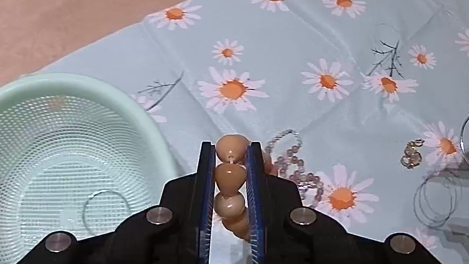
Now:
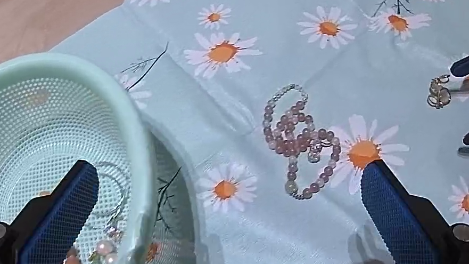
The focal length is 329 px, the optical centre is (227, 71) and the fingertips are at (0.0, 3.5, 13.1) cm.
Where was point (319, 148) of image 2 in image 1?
[306, 188]
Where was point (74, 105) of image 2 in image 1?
[92, 119]
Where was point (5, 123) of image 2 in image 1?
[23, 126]
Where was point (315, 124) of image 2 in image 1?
[305, 168]
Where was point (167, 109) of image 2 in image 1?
[181, 136]
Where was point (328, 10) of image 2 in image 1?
[330, 64]
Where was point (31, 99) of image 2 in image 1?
[53, 109]
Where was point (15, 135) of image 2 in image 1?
[30, 137]
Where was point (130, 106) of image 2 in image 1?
[156, 132]
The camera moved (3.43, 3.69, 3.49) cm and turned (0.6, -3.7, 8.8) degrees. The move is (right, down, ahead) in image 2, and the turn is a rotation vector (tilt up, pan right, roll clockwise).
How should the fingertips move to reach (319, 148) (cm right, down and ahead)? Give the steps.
Same point in image 1: (306, 188)
Lens distortion: too large to triangulate
Depth ~ 22.8 cm
Right of the camera ~ 6.7 cm
Down from the camera ~ 5.6 cm
Offset = (right, down, depth) - fingertips = (6.7, 5.6, 22.8) - (0.0, 3.5, 13.1) = (6.7, 2.1, 9.7) cm
Would closing now pinch that exact spot? no
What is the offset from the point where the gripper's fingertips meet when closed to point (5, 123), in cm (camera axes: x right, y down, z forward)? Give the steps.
Same point in image 1: (23, 126)
Lens distortion: too large to triangulate
Depth ~ 23.6 cm
Right of the camera ~ -19.5 cm
Down from the camera ~ 4.5 cm
Offset = (right, down, depth) - fingertips = (-19.5, 4.5, 23.6) - (0.0, 3.5, 13.1) = (-19.5, 1.0, 10.5) cm
Would closing now pinch that exact spot? no
